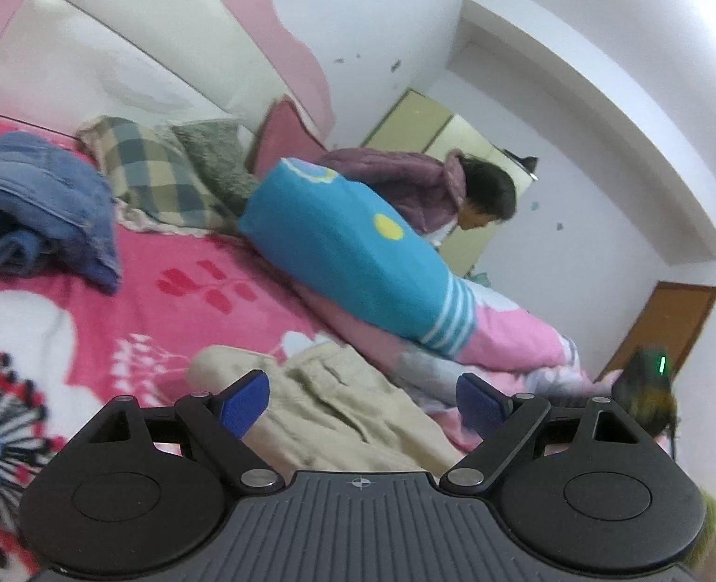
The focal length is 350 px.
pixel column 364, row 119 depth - 1.80 metres.
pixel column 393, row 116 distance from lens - 2.05 metres.
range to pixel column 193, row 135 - 0.61 metres.
